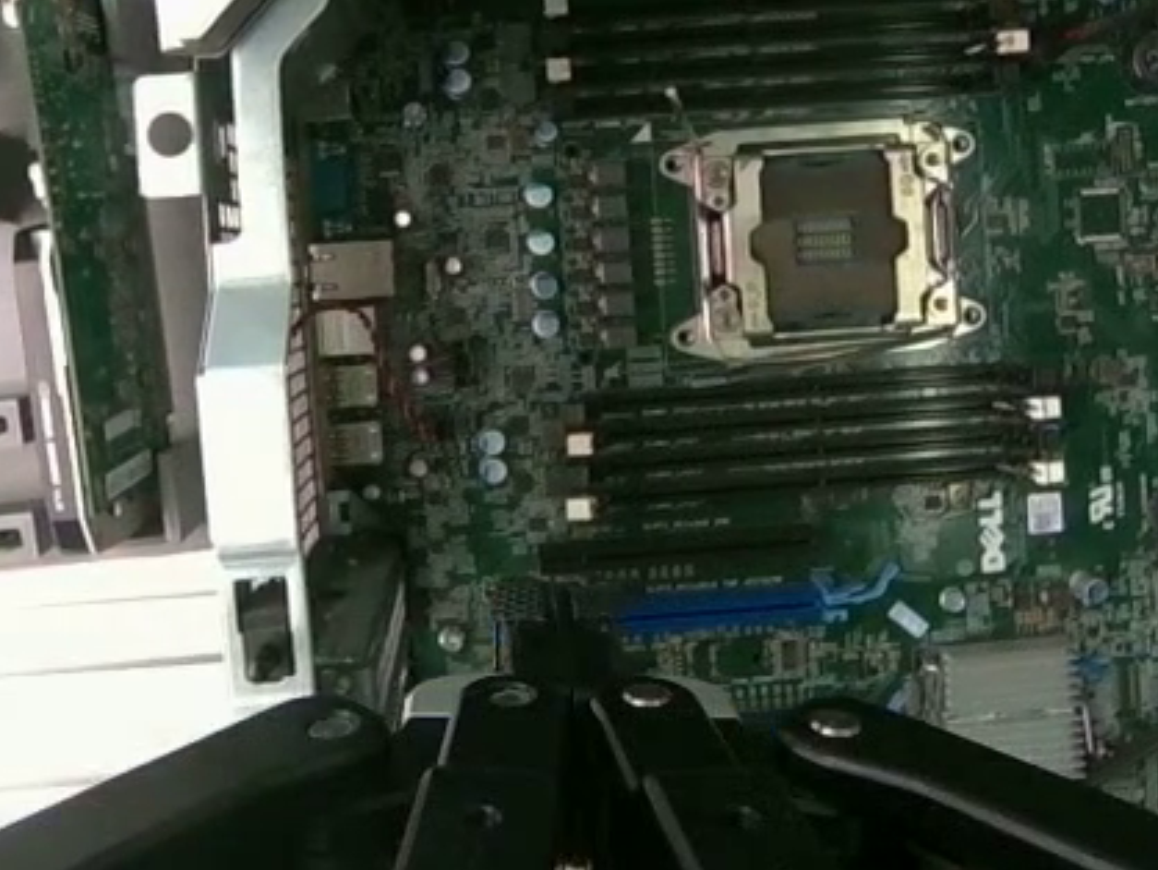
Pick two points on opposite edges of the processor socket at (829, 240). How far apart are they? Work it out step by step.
Real span ≈ 8.4 cm
Edges: (696, 249), (953, 232)
Apparent span = √((953 − 696)² + (249 − 232)²) = 258 px
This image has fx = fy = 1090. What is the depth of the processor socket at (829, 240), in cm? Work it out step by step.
Distance = focal length × real span ÷ apparent span = 1090 × 8.4 ÷ 258 = 35.5 cm
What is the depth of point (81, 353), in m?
0.295
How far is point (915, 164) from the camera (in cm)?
35.1
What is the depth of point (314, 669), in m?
0.206
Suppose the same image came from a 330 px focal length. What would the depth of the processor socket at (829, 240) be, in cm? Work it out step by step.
Distance = focal length × real span ÷ apparent span = 330 × 8.4 ÷ 258 = 10.7 cm
